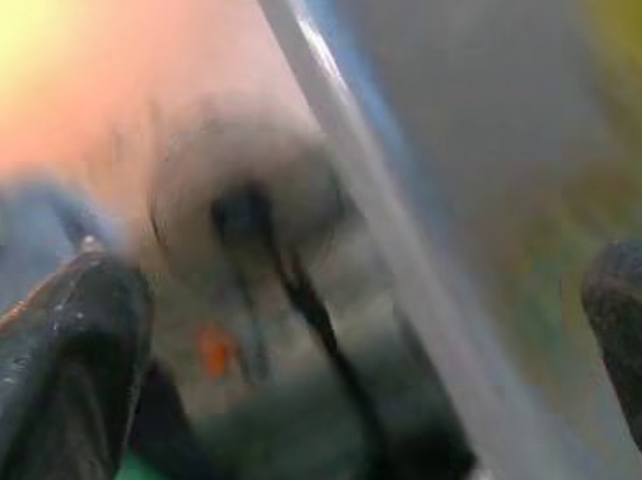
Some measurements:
What's the range from the camera to point (113, 423)? Answer: The camera is 8.5 centimeters from point (113, 423).
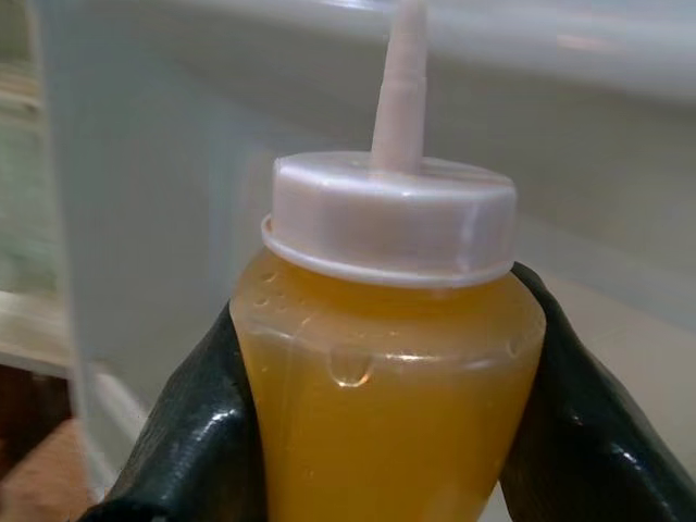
What's the range from the camera to point (283, 493)? Answer: The camera is 6.1 centimeters from point (283, 493).
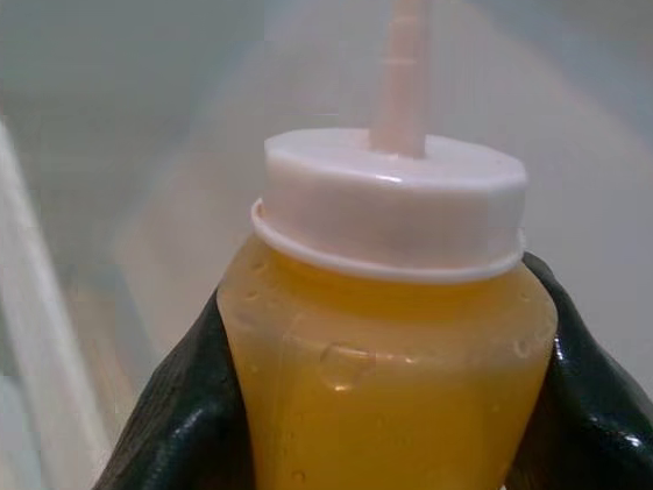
What's the range from the camera to point (263, 327)? Answer: The camera is 5.8 centimeters from point (263, 327).
